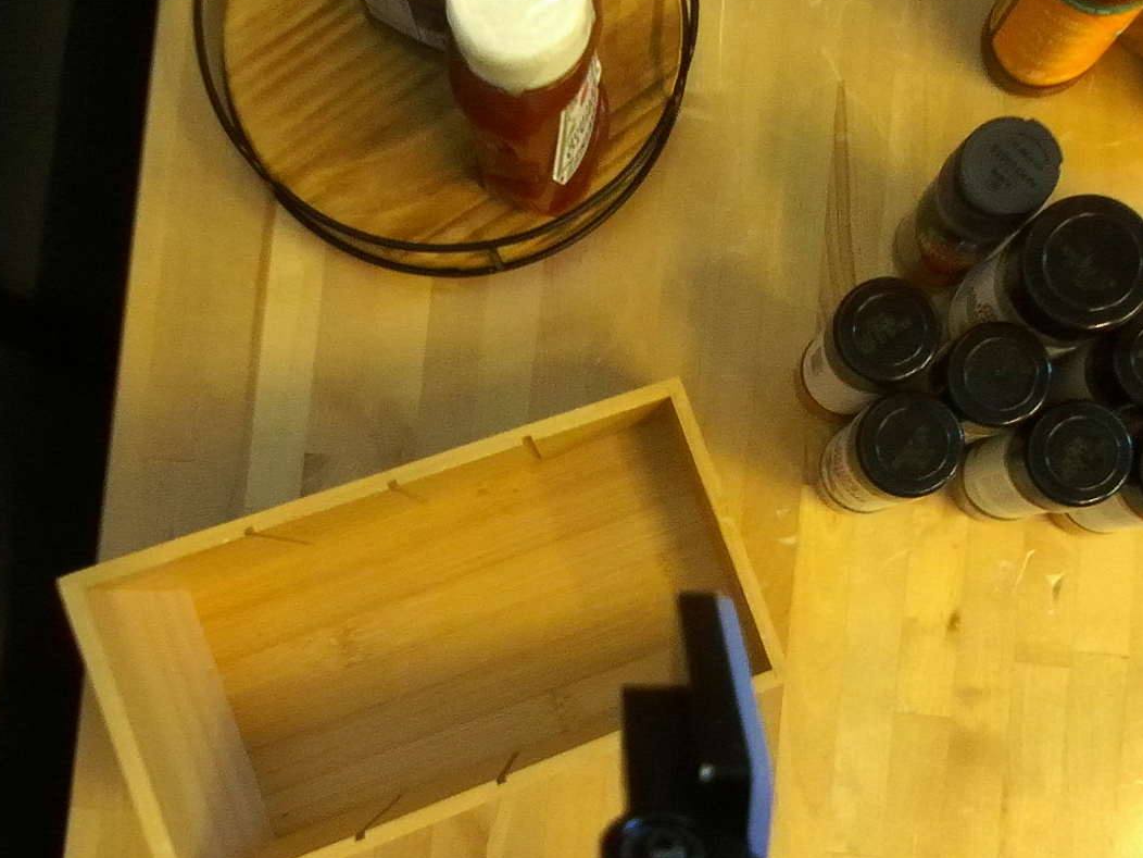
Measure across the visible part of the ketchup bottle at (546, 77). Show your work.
True size ≈ 5.8 cm
Endpoints: (452, 88), (600, 71)
Apparent size = sqrt((600 - 452)^2 + (88 - 71)^2) = 149 px
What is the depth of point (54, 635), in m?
0.796
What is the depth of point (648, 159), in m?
0.569
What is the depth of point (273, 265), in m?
0.590
